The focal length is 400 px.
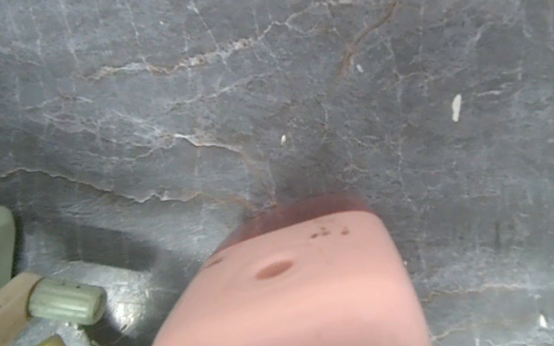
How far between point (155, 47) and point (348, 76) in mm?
68

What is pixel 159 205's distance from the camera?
0.151m

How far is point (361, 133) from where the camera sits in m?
0.139

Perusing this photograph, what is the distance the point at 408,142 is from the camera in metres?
0.137

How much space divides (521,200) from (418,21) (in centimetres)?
7.1

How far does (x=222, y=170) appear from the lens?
0.147m

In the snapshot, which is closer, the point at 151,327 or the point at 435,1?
the point at 435,1

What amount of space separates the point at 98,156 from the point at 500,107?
0.472 ft

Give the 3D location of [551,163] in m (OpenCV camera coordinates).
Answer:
(0.100, -0.003, 0.133)

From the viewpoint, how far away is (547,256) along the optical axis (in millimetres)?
138

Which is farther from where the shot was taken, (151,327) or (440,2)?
(151,327)

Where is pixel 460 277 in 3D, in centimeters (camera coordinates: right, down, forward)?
(6.9, 3.6, 14.3)

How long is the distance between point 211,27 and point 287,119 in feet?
0.129

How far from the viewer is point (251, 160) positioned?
14.5 centimetres

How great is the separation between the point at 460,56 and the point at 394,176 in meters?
0.046

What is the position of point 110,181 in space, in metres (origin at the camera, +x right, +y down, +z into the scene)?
(-0.058, 0.002, 0.152)

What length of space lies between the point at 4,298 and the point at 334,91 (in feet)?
0.380

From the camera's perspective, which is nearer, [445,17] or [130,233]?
[445,17]

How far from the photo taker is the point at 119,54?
0.474ft

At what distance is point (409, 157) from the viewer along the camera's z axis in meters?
0.138

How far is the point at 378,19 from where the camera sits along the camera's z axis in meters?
0.132
